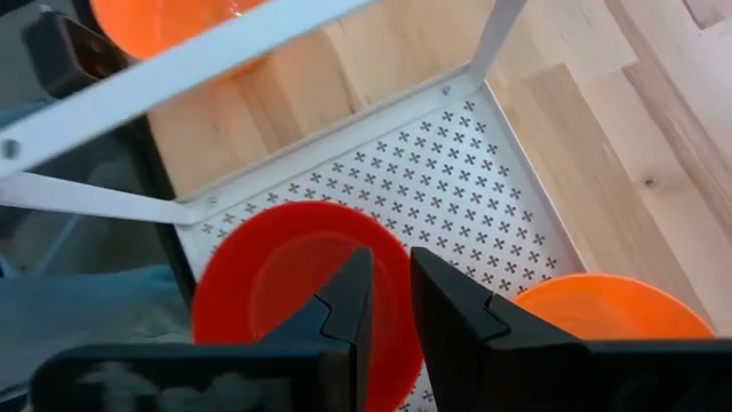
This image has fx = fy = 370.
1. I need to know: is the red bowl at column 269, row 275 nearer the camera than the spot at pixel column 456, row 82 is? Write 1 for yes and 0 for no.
1
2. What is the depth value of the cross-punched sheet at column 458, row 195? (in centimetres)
23.9 cm.
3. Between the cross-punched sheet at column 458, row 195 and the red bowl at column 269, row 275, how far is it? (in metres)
0.125 m.
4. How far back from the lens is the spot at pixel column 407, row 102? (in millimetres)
248 mm.
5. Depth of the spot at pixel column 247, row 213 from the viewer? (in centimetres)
24.7 cm.
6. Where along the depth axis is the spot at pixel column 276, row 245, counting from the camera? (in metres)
0.202 m.
